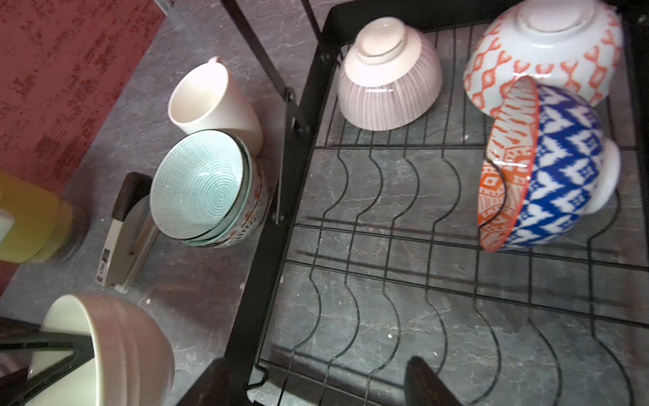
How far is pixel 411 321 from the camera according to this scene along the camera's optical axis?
255mm

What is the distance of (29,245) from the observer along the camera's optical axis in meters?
0.40

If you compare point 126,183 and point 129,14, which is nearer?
point 126,183

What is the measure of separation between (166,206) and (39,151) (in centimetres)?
45.7

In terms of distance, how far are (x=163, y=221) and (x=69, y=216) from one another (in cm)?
28.6

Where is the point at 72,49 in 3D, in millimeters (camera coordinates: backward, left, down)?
(-559, 502, -286)

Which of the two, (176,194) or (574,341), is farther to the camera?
(176,194)

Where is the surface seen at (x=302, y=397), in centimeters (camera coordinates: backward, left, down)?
(-26.0, 2.1, 16.9)

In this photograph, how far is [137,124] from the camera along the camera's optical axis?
525 millimetres

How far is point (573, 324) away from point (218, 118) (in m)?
0.36

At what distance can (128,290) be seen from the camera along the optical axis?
0.38 m

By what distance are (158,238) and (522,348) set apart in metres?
0.43

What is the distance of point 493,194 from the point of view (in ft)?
0.86

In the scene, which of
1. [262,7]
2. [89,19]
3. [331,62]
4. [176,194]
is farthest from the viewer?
[89,19]

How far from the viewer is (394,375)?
0.24m

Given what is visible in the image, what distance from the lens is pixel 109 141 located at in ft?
1.76

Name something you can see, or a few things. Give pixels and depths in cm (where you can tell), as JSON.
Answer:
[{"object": "blue bowl", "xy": [562, 171], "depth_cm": 16.5}, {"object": "mug", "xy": [209, 101]}, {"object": "green bowl", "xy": [197, 186], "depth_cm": 33.3}, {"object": "rack", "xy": [258, 282], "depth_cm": 26.8}, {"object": "orange bowl", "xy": [545, 52], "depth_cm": 23.3}, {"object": "stapler", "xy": [124, 237], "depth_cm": 36.5}]

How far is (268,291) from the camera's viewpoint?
0.29 meters
